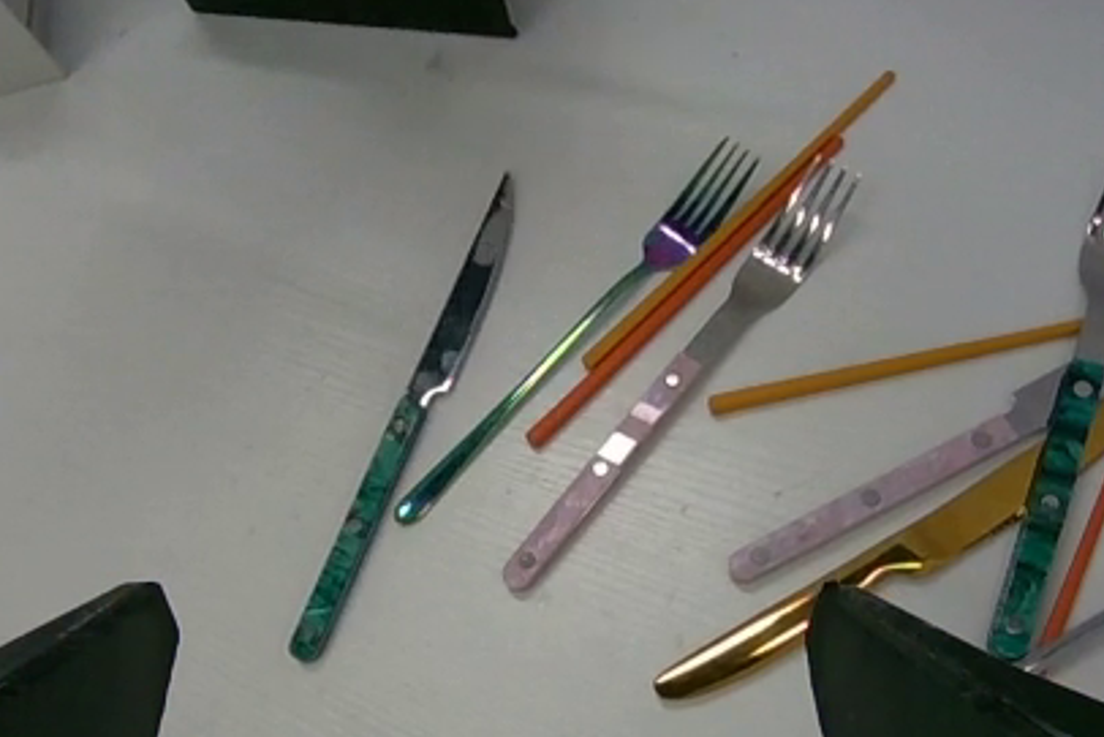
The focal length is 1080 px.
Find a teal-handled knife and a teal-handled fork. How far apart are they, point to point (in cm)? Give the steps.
Teal-handled knife: at (433, 379), depth ≈ 45.1 cm
Teal-handled fork: at (713, 191), depth ≈ 45.6 cm
Gap across the image ≈ 14.3 cm
Depth gap = 45.6 − 45.1 = 0.5 cm
Distance = √(gap across the image² + depth gap²) = √(14.3² + 0.5²) = 14.3 cm
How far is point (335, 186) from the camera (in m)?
0.508
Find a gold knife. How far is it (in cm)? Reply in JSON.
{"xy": [991, 504], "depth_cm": 37.9}
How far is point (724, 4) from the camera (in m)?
0.494
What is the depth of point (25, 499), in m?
0.483
